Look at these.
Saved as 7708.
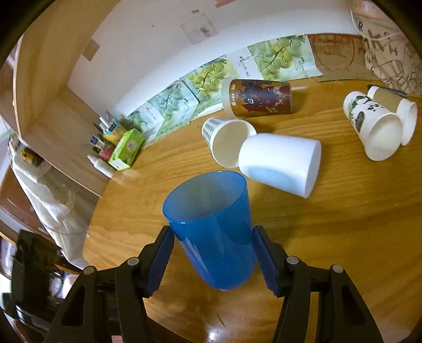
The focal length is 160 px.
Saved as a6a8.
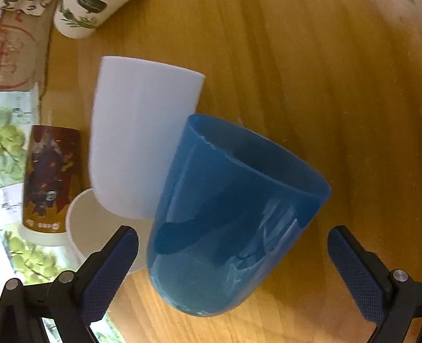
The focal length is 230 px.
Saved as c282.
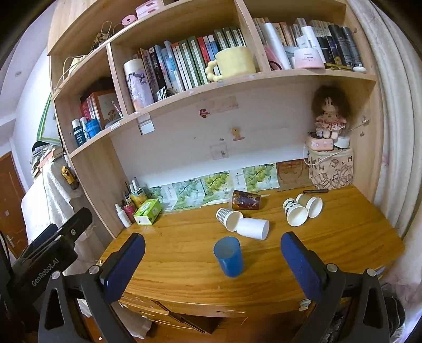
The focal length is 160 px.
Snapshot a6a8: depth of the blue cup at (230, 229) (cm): 7.8
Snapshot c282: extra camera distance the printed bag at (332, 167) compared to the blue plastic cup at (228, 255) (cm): 17.4
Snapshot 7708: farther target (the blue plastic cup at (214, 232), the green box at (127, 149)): green box
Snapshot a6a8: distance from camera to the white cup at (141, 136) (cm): 10.5
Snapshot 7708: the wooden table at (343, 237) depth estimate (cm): 12.0
